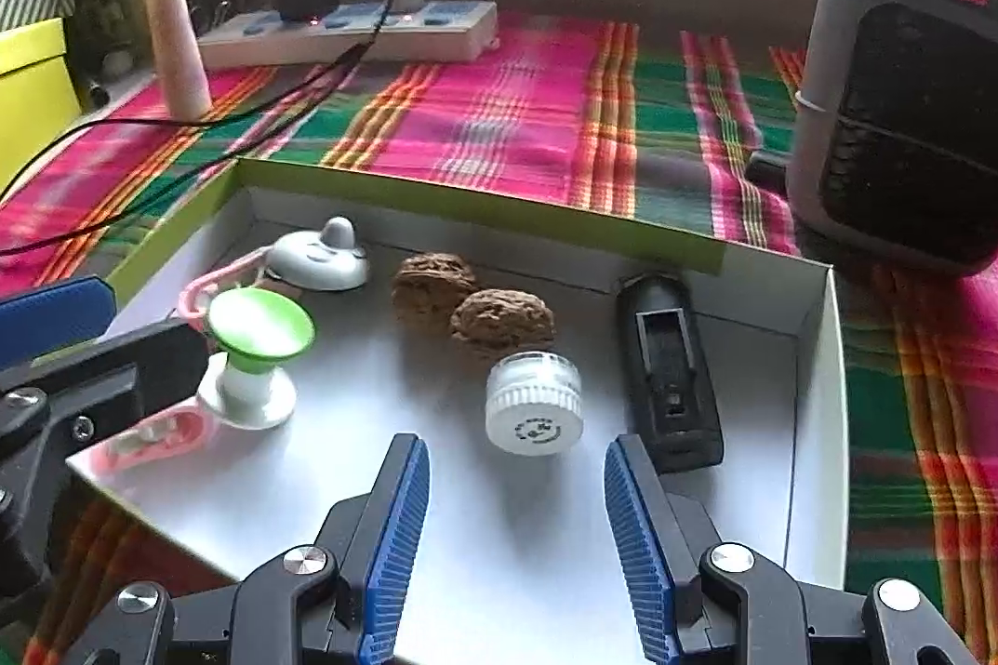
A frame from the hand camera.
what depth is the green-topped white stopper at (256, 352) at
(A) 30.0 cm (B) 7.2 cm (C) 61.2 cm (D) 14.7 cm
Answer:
D
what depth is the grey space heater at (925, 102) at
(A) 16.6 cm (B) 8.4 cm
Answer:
A
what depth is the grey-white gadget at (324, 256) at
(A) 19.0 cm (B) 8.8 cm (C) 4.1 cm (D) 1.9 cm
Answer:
A
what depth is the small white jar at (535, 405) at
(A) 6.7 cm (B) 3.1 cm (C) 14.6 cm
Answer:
C
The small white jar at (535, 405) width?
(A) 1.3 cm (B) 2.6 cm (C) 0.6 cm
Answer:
B
